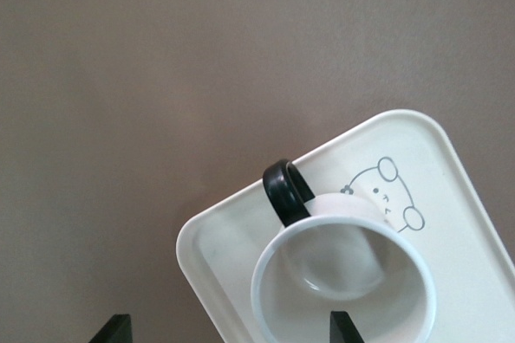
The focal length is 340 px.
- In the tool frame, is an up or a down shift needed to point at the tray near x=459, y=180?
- up
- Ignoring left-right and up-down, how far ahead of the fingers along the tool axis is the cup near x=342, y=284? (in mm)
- 94 mm
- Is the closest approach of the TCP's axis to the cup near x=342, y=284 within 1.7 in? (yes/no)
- no
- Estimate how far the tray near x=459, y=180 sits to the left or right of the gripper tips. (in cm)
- right 15.2 cm
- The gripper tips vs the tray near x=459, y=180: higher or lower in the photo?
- lower
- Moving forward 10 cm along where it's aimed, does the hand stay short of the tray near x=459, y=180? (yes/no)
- no
